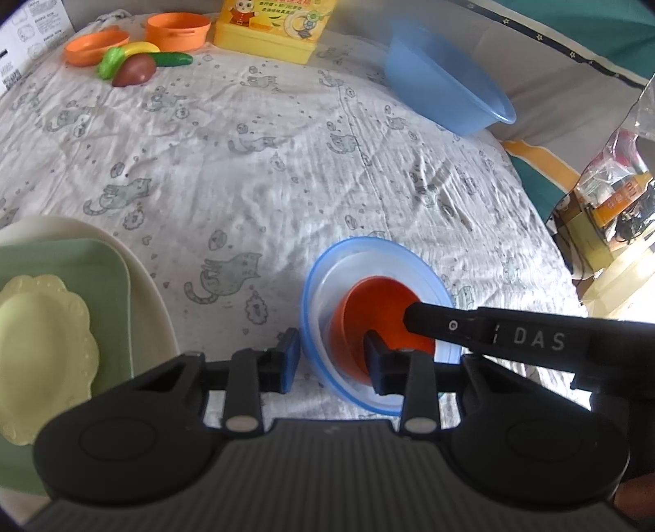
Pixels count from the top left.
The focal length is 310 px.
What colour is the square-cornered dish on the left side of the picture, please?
The dish is green.

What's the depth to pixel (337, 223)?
9.4 inches

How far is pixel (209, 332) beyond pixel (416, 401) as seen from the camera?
3.5 inches

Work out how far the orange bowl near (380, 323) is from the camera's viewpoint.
6.3 inches

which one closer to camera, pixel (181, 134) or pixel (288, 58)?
pixel (181, 134)

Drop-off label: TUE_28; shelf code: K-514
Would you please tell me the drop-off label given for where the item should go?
TUE_28

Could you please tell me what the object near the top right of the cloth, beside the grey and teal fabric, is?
It is an empty plastic bowl.

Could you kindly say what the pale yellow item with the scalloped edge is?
A scalloped dish

